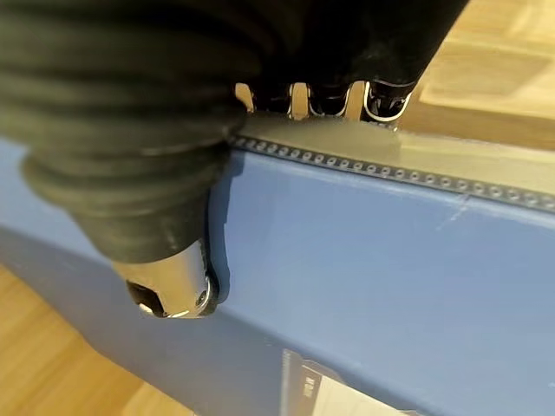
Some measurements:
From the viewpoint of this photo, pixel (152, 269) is 8 centimeters away.
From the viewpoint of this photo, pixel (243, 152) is 7 centimeters away.
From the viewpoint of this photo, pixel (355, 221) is 8 centimeters away.
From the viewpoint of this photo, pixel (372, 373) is 12 centimeters away.
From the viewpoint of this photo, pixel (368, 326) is 10 centimeters away.
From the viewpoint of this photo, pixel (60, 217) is 11 centimeters away.
